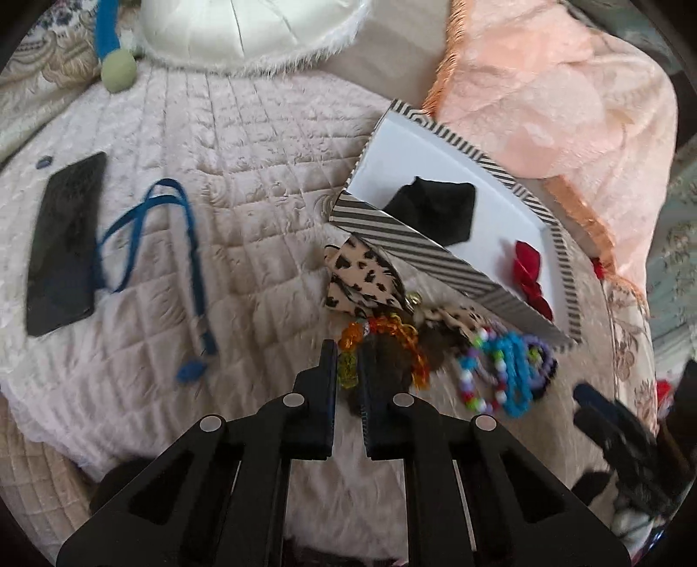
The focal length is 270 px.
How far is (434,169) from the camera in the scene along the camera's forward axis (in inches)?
11.71

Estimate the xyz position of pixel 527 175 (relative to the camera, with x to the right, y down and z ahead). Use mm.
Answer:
(357, -216, 407)

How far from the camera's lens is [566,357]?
26.6 centimetres

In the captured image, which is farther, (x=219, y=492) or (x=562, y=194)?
(x=562, y=194)

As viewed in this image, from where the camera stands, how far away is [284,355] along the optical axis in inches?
6.04

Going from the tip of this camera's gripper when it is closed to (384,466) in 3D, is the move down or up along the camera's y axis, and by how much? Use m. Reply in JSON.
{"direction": "down", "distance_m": 0.081}

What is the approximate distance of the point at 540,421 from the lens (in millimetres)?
201

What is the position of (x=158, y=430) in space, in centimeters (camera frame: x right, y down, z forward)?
(-11.0, 8.5, 11.3)

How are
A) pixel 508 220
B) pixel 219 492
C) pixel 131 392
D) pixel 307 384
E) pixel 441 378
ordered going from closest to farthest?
pixel 219 492 < pixel 307 384 < pixel 131 392 < pixel 441 378 < pixel 508 220

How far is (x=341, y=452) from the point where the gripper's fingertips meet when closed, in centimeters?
6.6

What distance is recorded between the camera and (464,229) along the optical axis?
23.6cm

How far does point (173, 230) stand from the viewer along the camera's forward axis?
0.510ft

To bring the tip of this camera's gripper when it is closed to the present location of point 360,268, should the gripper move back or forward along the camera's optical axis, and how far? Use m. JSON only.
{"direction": "forward", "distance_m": 0.035}

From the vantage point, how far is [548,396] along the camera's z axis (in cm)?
22.1

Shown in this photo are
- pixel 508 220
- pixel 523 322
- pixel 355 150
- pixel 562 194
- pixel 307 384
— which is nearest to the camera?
pixel 307 384

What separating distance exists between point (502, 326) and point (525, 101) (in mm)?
407

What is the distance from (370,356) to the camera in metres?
0.11

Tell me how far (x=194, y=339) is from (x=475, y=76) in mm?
508

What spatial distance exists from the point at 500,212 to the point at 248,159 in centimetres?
32.3

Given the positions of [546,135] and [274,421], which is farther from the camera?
[546,135]

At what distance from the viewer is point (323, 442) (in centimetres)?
6.5

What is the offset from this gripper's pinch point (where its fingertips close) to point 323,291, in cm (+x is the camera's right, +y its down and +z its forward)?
(-1.4, -3.1, 5.2)

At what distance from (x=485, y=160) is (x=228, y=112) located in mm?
340

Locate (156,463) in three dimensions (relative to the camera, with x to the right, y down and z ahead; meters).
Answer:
(-0.049, 0.046, 0.045)

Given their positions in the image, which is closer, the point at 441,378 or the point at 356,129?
the point at 441,378

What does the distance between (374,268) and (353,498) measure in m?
0.15

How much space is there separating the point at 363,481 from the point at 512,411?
144 millimetres
